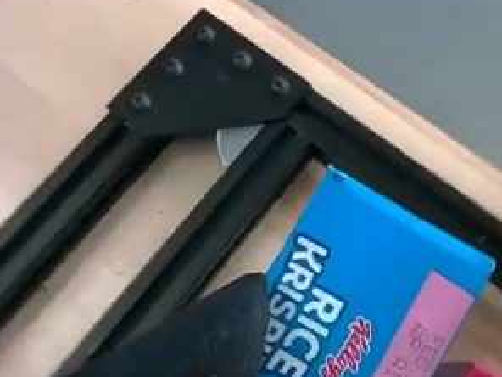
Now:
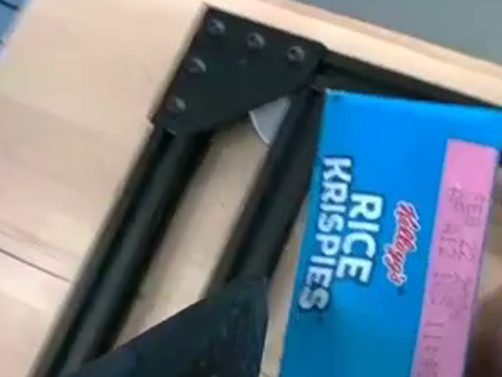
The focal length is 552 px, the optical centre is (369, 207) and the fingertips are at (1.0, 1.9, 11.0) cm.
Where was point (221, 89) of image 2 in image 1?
[194, 98]
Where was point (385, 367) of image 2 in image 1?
out of view
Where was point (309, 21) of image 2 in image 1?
[298, 52]
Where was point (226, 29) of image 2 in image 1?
[215, 39]
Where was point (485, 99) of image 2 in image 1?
[450, 183]
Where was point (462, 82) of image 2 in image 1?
[431, 157]
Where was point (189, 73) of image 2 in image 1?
[164, 72]
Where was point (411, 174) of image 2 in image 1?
[381, 291]
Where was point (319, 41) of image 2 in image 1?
[306, 78]
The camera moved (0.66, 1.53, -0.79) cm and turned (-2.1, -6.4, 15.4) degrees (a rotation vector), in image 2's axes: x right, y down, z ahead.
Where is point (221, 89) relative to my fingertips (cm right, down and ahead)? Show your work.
Match in image 1: (194, 98)
Lens distortion: small
Corrected for the turn = (194, 98) rotated by (2.1, 6.4, -15.4) degrees = (234, 122)
Disparity in y = 122 - 89 = 33 px
Pixels from centre = 122 - 207 = -85 px
Depth = (focal length * move down - pixels from centre * move ahead) / disparity = (552 * 1.53 - (-85) * (-0.79)) / 33 = (844.56 - 67.15) / 33 = 777.41 / 33 = 23.6 cm
Right of the camera = (x - centre x) * depth / focal length = (221 - 369) * 23.6 / 552 = -6.3 cm
Down from the camera = (y - centre y) * depth / focal length = (89 - 207) * 23.6 / 552 = -5.0 cm
From the fingertips = (right, down, depth) - fingertips = (-6.3, -5.0, 23.6) - (1.0, 1.9, 11.0) = (-7.3, -6.9, 12.6) cm
Between the fingers? no
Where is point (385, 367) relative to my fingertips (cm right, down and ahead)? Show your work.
Match in image 1: out of view, so can't triangulate
Depth by eye ≈ 11.0 cm
Right of the camera = (x - centre x) * depth / focal length = (385 - 369) * 11.0 / 552 = 0.3 cm
Down from the camera = (y - centre y) * depth / focal length = (367 - 207) * 11.0 / 552 = 3.2 cm
From the fingertips = (right, down, depth) - fingertips = (0.3, 3.2, 11.0) - (1.0, 1.9, 11.0) = (-0.7, 1.3, 0.0) cm
Between the fingers? maybe
